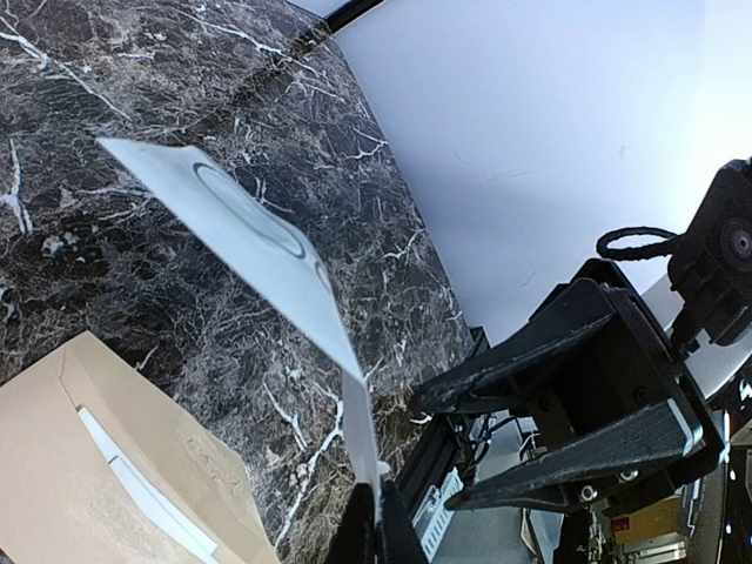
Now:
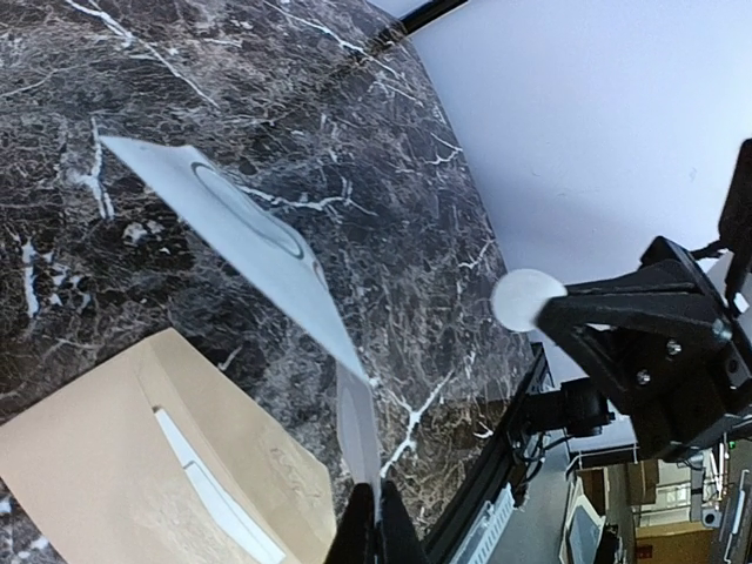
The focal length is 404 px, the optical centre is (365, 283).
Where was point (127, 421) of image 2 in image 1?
[53, 420]
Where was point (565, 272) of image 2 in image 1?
[498, 255]
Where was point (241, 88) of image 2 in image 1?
[153, 99]
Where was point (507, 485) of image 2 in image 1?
[452, 469]
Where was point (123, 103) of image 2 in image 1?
[39, 124]
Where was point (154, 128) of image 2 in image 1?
[68, 145]
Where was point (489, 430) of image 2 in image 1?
[427, 416]
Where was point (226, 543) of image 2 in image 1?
[156, 534]
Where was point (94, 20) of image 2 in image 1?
[12, 45]
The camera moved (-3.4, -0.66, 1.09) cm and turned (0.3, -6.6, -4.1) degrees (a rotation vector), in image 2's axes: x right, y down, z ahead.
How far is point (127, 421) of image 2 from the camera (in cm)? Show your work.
In image 1: (53, 420)
Lens distortion: too large to triangulate
Estimated depth ≈ 17.7 cm
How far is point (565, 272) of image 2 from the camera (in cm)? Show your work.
In image 1: (498, 255)
Lens distortion: too large to triangulate
Estimated depth ≈ 69.1 cm
